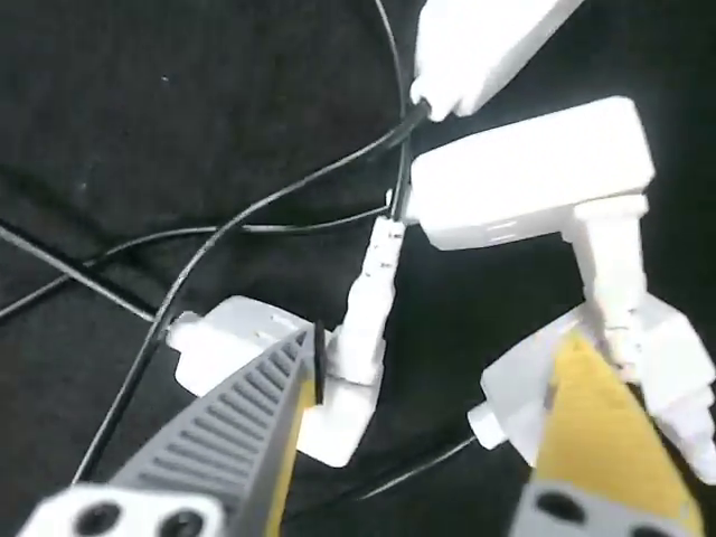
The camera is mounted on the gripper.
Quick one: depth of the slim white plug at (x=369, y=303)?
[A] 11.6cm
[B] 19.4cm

[A]

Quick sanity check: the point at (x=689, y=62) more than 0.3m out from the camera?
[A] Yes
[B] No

[B]

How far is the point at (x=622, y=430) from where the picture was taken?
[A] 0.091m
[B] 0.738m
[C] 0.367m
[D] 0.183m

[A]

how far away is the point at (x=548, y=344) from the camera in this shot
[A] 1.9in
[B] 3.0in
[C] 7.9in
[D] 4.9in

[D]

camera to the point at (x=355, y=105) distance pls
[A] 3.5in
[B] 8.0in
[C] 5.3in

[C]

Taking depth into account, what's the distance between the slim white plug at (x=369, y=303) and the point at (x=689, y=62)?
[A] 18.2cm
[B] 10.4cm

[B]

